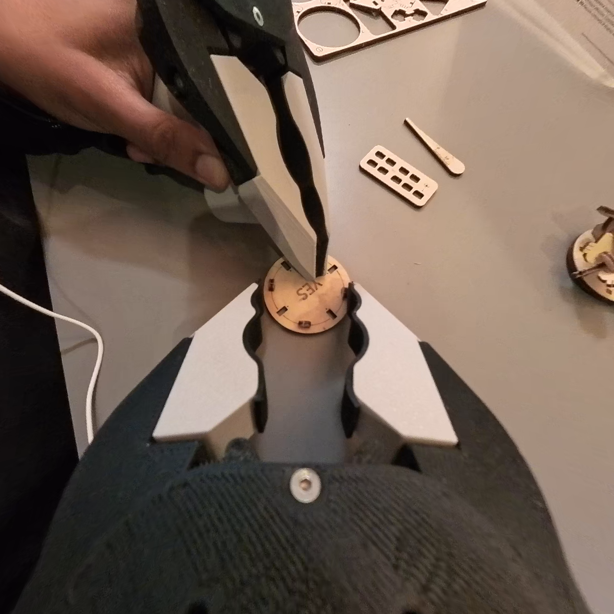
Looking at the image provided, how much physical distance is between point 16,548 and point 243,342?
13.9cm

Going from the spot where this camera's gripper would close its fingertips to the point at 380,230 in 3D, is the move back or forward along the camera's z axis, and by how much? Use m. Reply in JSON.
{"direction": "forward", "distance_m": 0.019}

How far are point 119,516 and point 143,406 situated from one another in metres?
0.025

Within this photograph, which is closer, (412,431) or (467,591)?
(467,591)

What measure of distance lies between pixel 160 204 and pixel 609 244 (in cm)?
27.1

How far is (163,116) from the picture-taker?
116 mm

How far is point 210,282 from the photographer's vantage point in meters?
0.156

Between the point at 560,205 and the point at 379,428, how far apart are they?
22.6 cm

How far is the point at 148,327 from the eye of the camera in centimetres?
14.7

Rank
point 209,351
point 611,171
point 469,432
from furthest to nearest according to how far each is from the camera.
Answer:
point 611,171
point 209,351
point 469,432

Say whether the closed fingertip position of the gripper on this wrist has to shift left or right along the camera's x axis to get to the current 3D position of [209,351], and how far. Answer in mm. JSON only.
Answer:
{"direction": "left", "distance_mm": 33}

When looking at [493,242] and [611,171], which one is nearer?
[493,242]

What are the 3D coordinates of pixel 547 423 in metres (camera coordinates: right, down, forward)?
(0.134, 0.065, 0.144)

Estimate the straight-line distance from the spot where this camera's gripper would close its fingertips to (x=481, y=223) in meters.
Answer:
0.130

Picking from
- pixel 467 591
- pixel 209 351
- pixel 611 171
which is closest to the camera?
pixel 467 591

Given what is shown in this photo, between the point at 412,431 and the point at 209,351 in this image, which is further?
the point at 209,351

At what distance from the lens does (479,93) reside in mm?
210

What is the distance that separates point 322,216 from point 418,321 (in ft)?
0.276

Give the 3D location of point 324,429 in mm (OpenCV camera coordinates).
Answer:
(9, 65, 137)

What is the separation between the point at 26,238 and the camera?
0.147 metres

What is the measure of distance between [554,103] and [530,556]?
315 millimetres

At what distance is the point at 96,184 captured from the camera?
6.65 inches

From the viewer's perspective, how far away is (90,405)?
5.19 inches

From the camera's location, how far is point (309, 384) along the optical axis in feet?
0.468

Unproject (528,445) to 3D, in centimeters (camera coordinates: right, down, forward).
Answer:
(12.0, 7.5, 14.0)

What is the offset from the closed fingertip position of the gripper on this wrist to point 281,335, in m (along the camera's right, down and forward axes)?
(-0.015, 0.031, -0.003)

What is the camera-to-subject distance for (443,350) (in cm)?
15.2
